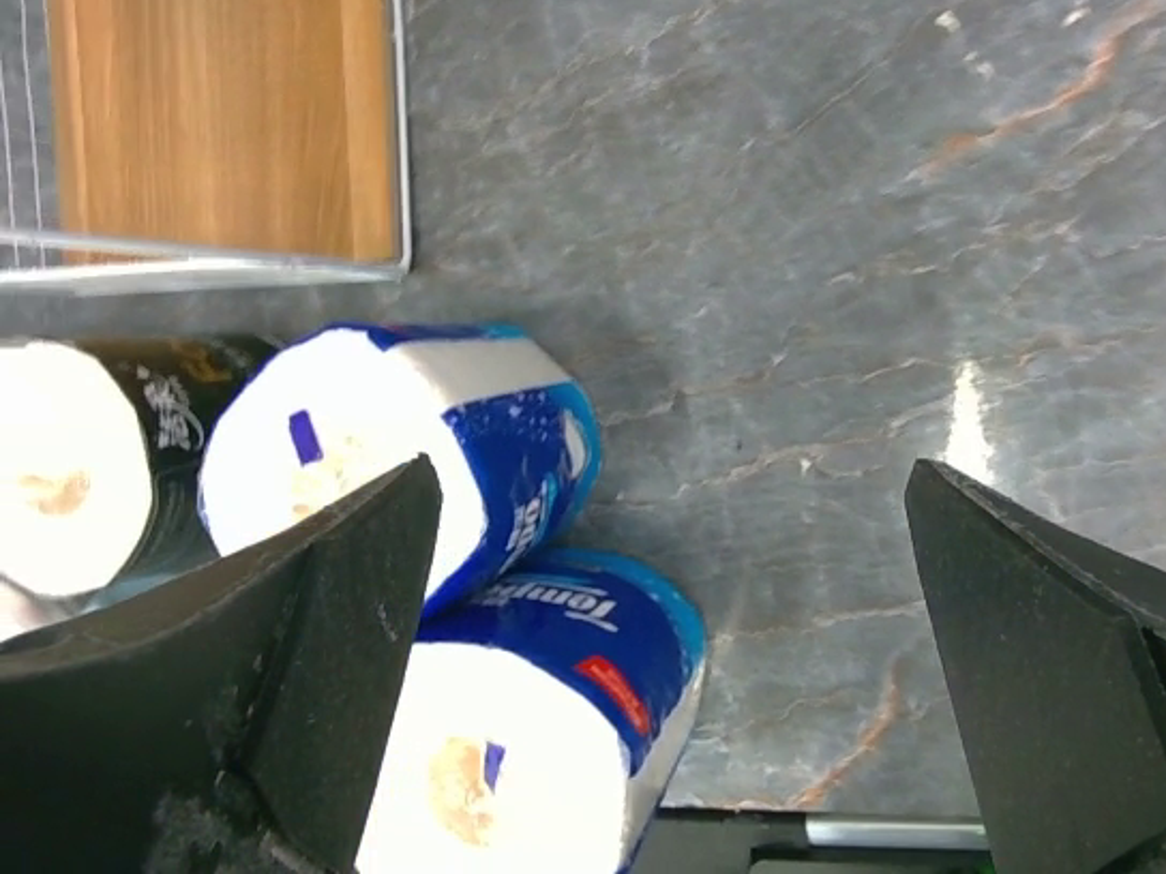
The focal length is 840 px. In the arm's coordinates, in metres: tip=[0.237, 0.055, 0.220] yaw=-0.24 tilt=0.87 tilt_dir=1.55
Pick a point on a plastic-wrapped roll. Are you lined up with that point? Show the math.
Plastic-wrapped roll: pixel (112, 418)
Where the gripper would land if lowered straight down: (799, 399)
Offset right in the picture ≈ -0.239 m
Offset up in the picture ≈ -0.003 m
Picture right, in the arm's axes = (cos(yaw), sin(yaw)) = (cos(-0.24), sin(-0.24)) = (0.971, -0.238)
Picture up, in the arm's axes = (-sin(yaw), cos(yaw)) = (0.238, 0.971)
Move = offset right × picture right + offset up × picture up = -0.239 × (0.971, -0.238) + (-0.003) × (0.238, 0.971) = (-0.233, 0.054) m
Goal = tip + move = (0.237, 0.055) + (-0.233, 0.054) = (0.004, 0.109) m
Length of the move = √((-0.233)² + 0.054²) = 0.239 m
Lined up (within 0.02 m)? 0.239 ≥ 0.02, so no
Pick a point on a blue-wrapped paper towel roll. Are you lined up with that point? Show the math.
Blue-wrapped paper towel roll: pixel (354, 401)
Where the gripper would land if lowered straight down: (799, 399)
Offset right in the picture ≈ -0.131 m
Offset up in the picture ≈ 0.005 m
Picture right, in the arm's axes = (cos(yaw), sin(yaw)) = (cos(-0.24), sin(-0.24)) = (0.971, -0.238)
Picture up, in the arm's axes = (-sin(yaw), cos(yaw)) = (0.238, 0.971)
Move = offset right × picture right + offset up × picture up = -0.131 × (0.971, -0.238) + 0.005 × (0.238, 0.971) = (-0.126, 0.036) m
Goal = tip + move = (0.237, 0.055) + (-0.126, 0.036) = (0.111, 0.091) m
Length of the move = √((-0.126)² + 0.036²) = 0.131 m
Lined up (within 0.02 m)? 0.131 ≥ 0.02, so no
